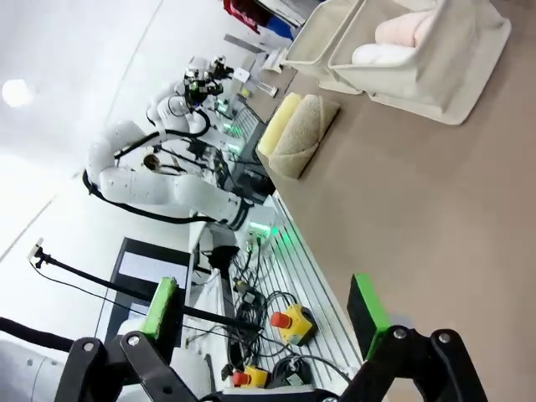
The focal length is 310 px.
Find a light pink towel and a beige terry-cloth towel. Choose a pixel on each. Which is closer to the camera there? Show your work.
Light pink towel: at (406, 29), depth ≈ 42.9 cm
Beige terry-cloth towel: at (302, 136), depth ≈ 69.7 cm
Depths: 42.9 < 69.7
Closer to the camera: light pink towel
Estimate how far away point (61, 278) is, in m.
2.39
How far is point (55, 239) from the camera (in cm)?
276.6
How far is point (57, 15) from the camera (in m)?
3.27
